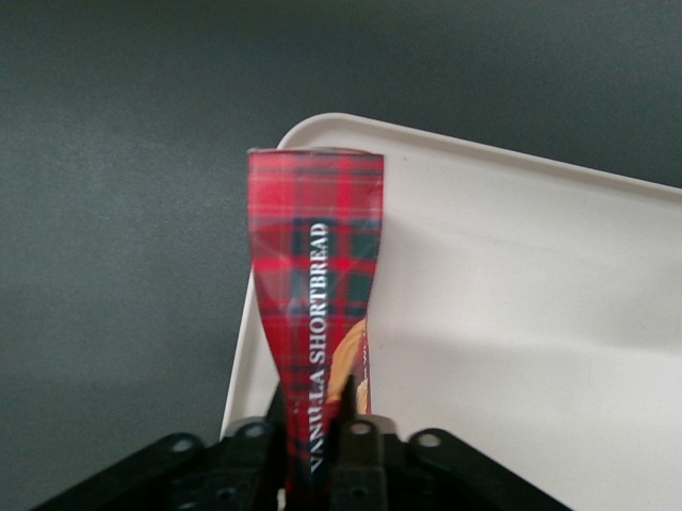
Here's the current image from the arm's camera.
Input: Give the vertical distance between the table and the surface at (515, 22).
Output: 0.0 cm
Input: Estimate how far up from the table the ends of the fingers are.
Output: 5.9 cm
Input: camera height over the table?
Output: 22.4 cm
